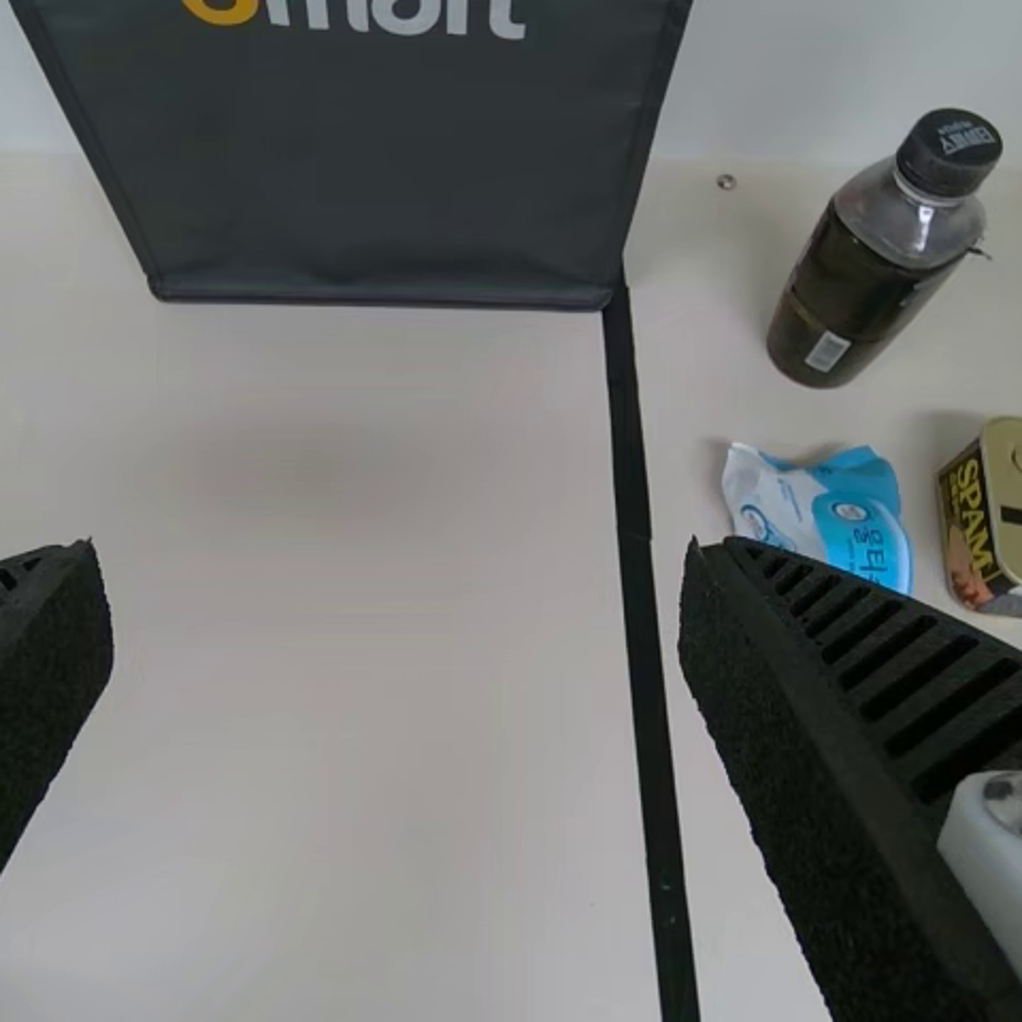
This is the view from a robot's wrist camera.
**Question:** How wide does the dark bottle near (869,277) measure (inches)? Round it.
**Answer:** 3

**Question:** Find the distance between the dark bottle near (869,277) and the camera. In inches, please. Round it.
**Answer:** 17

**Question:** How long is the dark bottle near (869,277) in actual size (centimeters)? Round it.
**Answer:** 17

